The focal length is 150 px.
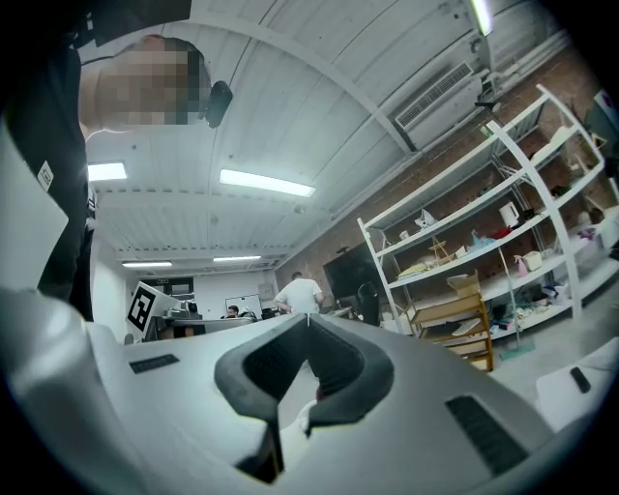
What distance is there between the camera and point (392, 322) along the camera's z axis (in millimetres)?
2081

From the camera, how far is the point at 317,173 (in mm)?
2127

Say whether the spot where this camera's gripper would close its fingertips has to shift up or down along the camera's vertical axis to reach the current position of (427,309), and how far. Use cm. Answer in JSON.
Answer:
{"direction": "down", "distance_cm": 60.0}

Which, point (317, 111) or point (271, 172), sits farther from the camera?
point (271, 172)

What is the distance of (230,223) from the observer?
2696mm

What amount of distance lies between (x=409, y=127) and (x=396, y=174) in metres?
0.825

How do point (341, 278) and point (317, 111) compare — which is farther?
point (341, 278)

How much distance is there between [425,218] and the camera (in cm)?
147.7

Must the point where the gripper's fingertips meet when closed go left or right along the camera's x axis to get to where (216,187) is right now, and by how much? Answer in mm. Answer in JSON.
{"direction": "left", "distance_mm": 1317}

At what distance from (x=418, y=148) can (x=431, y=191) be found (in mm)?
762

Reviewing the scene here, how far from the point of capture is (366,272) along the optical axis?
219.3 centimetres

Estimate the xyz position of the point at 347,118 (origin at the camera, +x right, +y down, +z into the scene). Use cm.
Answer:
(44.2, -146.8, 136.3)

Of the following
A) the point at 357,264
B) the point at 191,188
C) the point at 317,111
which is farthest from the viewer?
the point at 357,264

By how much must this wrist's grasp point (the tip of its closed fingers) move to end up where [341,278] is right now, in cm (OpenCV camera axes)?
(57.9, 56.6, 241.7)

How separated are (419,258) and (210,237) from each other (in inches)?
154.87

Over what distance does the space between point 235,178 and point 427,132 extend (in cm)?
238.9

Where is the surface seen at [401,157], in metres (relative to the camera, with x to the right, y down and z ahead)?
(1.587, -1.503, 2.052)

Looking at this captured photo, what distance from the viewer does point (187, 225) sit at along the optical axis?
7.467 ft

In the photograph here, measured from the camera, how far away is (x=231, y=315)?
2.027 m

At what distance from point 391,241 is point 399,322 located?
47.82 inches

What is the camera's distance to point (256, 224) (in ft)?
9.862

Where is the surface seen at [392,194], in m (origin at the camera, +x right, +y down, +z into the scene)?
(1.334, -0.800, 2.116)

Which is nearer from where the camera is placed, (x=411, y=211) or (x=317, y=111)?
(x=317, y=111)

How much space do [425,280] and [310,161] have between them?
2338 mm

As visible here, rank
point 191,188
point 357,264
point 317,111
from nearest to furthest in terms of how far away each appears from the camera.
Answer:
1. point 317,111
2. point 191,188
3. point 357,264

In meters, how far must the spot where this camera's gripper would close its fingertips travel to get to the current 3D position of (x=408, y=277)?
1.772

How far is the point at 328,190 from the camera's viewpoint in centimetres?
258.5
